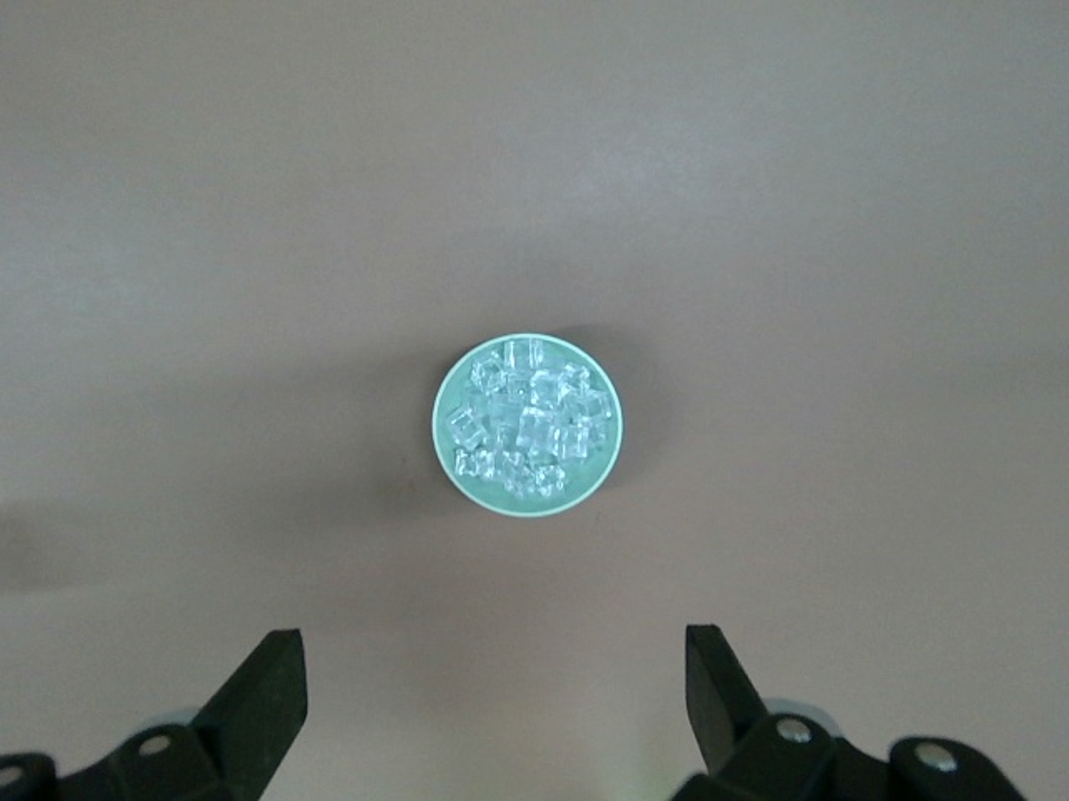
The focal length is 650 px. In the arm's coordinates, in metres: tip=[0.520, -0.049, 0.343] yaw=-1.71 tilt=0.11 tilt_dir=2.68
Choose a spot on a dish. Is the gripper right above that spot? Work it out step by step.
Dish: pixel (526, 426)
Where the gripper would land: (533, 394)
Error right in the picture ≈ -0.005 m
Error up in the picture ≈ -0.024 m
Picture right, in the arm's axes = (cos(yaw), sin(yaw)) = (cos(-1.71), sin(-1.71)) = (-0.139, -0.990)
Picture up, in the arm's axes = (-sin(yaw), cos(yaw)) = (0.990, -0.139)
Move = error right × picture right + error up × picture up = -0.005 × (-0.139, -0.990) + (-0.024) × (0.990, -0.139) = (-0.023, 0.008) m
Goal = tip + move = (0.520, -0.049) + (-0.023, 0.008) = (0.497, -0.041) m
Distance to move = √((-0.023)² + 0.008²) = 0.024 m
Lined up (within 0.02 m)? 0.024 ≥ 0.02, so no
